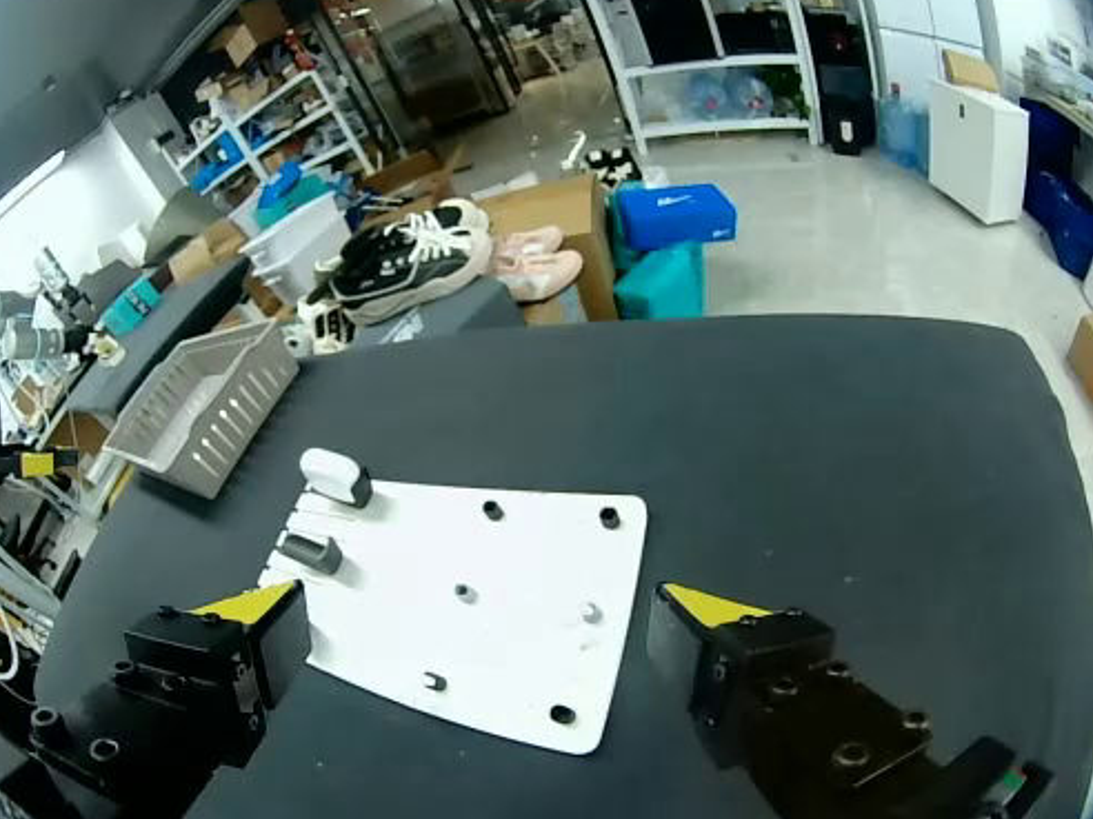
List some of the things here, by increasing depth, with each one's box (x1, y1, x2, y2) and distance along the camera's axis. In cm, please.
white plastic board: [260, 482, 646, 755], 26.6 cm
gray plastic basket: [107, 322, 298, 497], 67.3 cm
black sneaker: [329, 220, 493, 326], 77.6 cm
black sneaker: [340, 198, 489, 269], 82.4 cm
pink shoe: [493, 251, 582, 304], 88.5 cm
pink shoe: [495, 226, 564, 257], 97.9 cm
cardboard box: [480, 175, 618, 322], 112.9 cm
blue box: [615, 242, 706, 320], 113.1 cm
blue box: [615, 184, 735, 251], 114.0 cm
cardboard box: [169, 220, 249, 284], 196.4 cm

